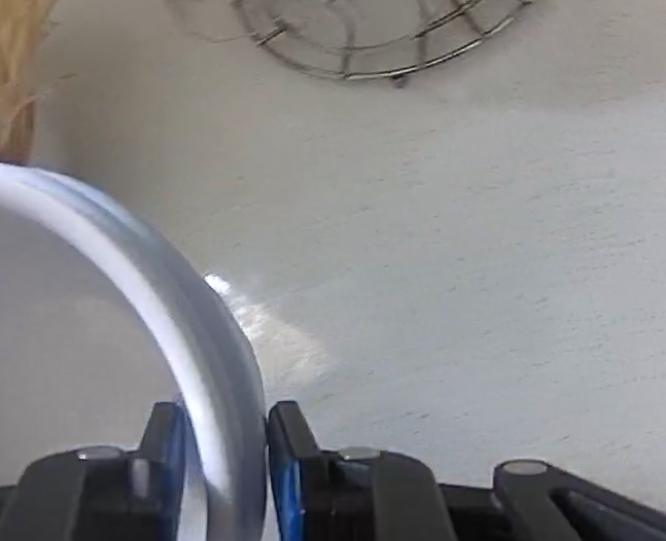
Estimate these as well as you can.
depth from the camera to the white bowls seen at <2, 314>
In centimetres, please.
16.5 cm
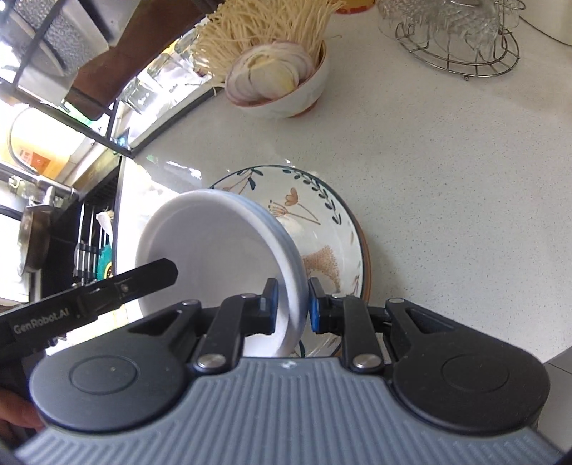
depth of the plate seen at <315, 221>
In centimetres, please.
21.4 cm
